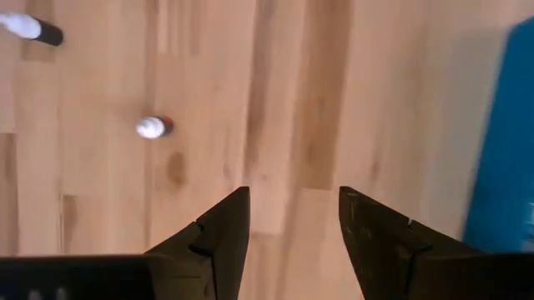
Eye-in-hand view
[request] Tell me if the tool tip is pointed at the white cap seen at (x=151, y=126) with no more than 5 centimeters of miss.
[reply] No
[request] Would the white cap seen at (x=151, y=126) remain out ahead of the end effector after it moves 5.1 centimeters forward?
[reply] Yes
